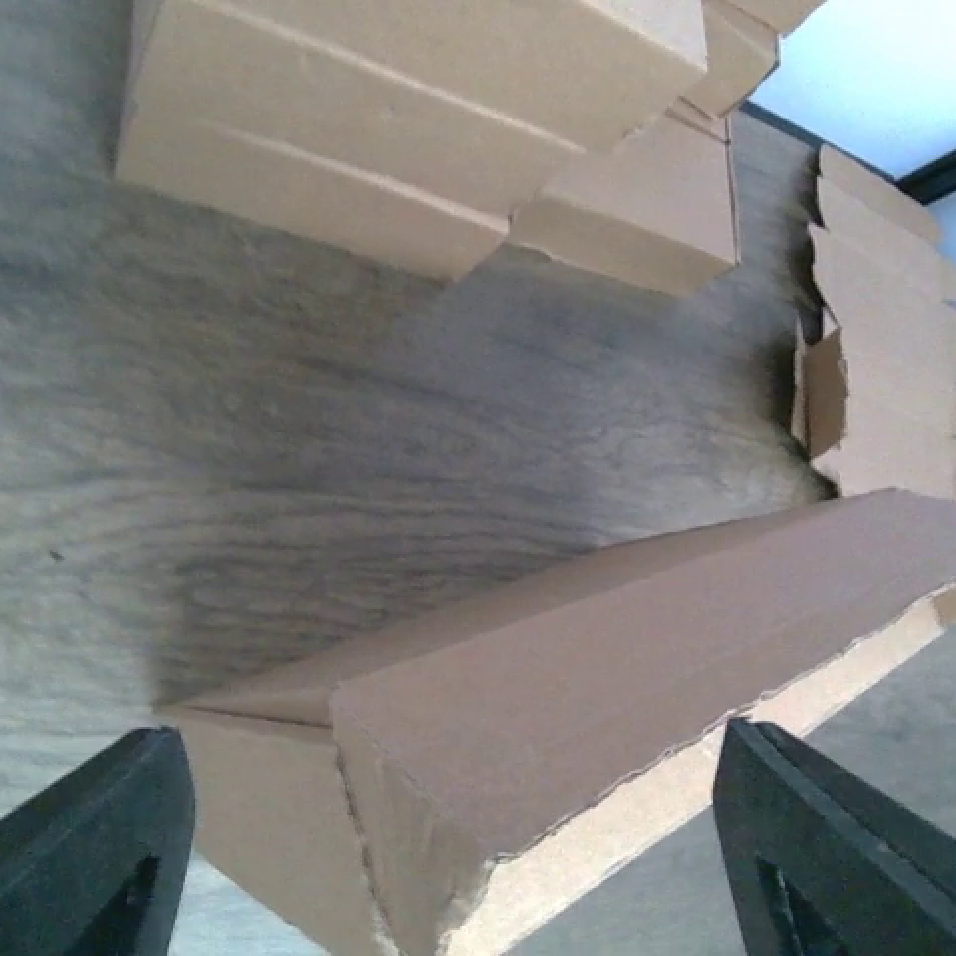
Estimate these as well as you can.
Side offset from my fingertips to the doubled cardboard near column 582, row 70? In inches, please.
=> 2.0 inches right
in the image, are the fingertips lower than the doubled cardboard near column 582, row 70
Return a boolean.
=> true
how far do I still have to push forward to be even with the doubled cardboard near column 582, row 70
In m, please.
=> 0.263 metres
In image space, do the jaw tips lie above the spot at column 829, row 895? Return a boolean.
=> true
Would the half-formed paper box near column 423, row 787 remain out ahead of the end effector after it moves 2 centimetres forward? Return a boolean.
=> true
